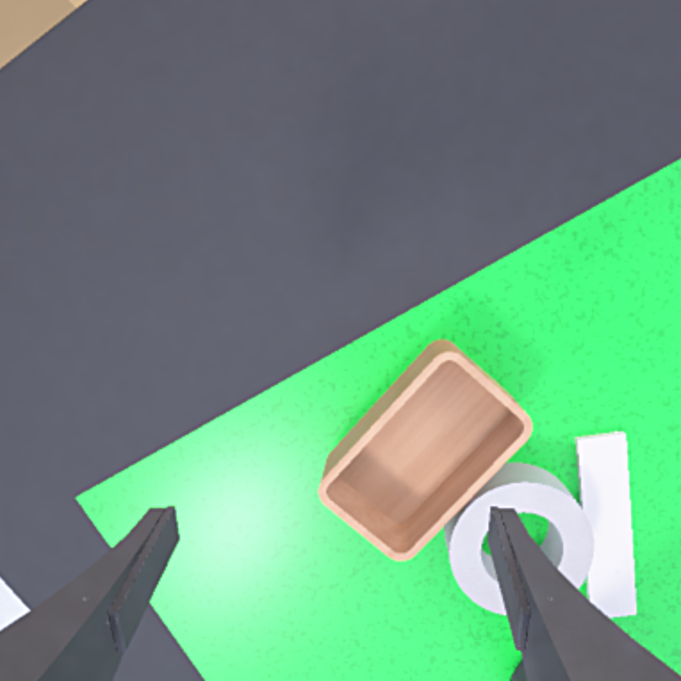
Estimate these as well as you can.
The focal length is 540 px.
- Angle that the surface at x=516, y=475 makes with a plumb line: 1 deg
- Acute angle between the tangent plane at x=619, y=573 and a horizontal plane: 0 deg
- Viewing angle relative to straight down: 11 deg
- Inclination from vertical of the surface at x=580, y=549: 90 deg
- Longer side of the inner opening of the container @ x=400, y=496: 6.8 cm
